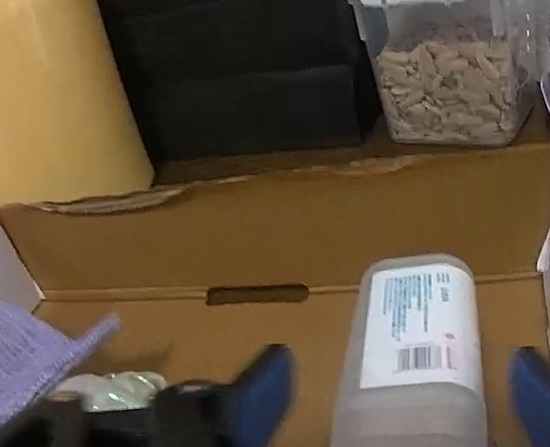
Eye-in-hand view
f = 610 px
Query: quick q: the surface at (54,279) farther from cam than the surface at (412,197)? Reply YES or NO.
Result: YES
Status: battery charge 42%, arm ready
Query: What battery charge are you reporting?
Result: My battery charge is 42%.
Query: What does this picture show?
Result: It shows the inside of a cardboard box holding a translucent plastic container with a white label, with a clear tub of pale seed-like pieces and a yellow object behind it.
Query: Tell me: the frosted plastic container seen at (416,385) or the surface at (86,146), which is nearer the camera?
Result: The frosted plastic container seen at (416,385)
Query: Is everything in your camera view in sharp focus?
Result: No, the dark and blue shapes along the bottom edge are blurry.
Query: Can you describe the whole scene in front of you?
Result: You are looking into an open cardboard box with a labelled translucent container on the right and a purple cloth at the left. Behind the box's torn edge are a yellow object, something black, and a clear tub holding pale, seed-like pieces. Blurry dark and blue shapes show along the bottom of the view.
